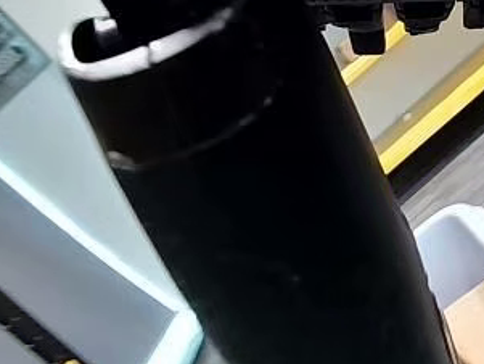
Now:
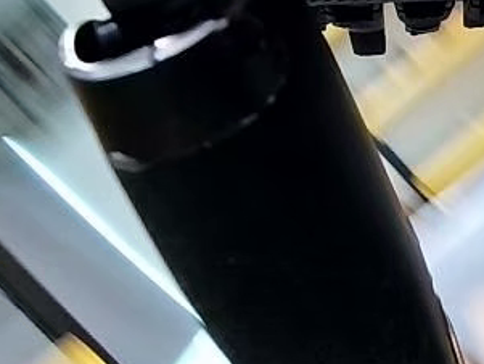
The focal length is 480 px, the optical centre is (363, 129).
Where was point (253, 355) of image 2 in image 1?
on the gripper
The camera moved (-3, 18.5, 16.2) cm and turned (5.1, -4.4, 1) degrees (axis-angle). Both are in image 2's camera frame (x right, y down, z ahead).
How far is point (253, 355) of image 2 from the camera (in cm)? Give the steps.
In image 1: it moves with the camera, so can't triangulate
Depth ≈ 6.2 cm
